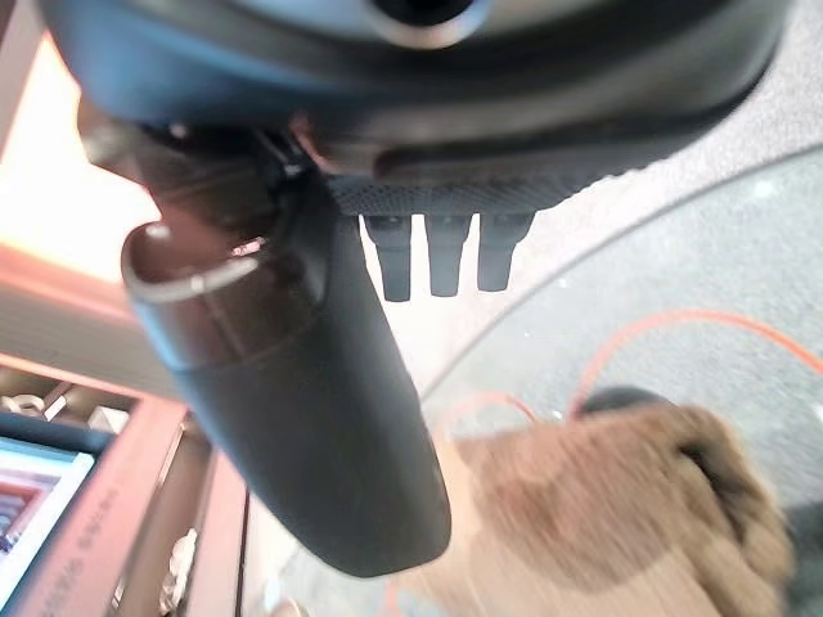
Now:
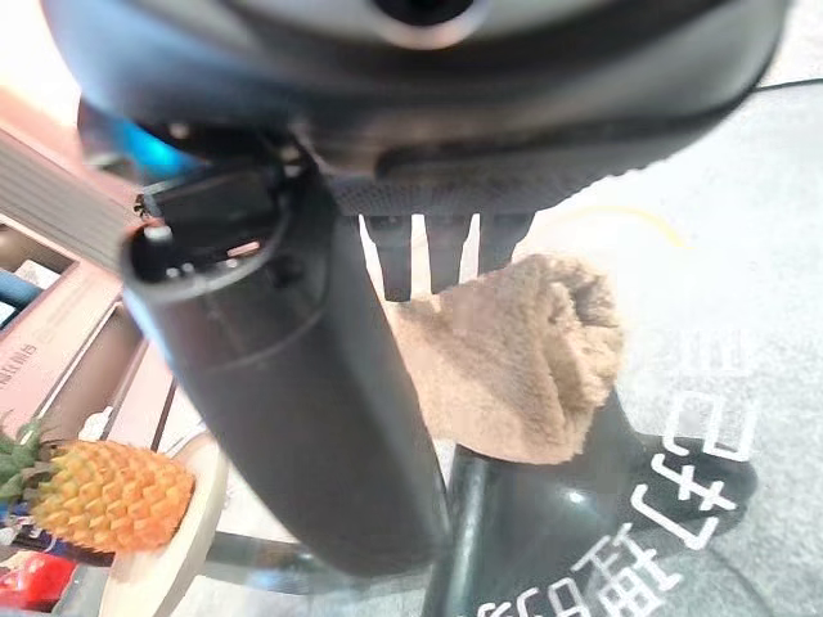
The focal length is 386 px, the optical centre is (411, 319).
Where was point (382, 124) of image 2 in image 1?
on the gripper
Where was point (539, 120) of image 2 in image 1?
on the gripper
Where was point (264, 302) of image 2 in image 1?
on the gripper
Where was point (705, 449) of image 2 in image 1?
out of view
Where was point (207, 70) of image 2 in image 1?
on the gripper
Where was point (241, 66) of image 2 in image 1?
on the gripper
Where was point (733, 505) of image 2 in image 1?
out of view
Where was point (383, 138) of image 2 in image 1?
on the gripper
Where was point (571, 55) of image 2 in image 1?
on the gripper
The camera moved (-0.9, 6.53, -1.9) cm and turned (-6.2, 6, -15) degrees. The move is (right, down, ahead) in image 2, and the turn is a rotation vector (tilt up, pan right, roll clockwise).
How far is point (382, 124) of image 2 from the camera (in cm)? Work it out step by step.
Match in image 1: it moves with the camera, so can't triangulate
Depth by eye ≈ 4.8 cm
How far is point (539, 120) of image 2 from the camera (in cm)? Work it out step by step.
Match in image 1: it moves with the camera, so can't triangulate
Depth by eye ≈ 4.8 cm
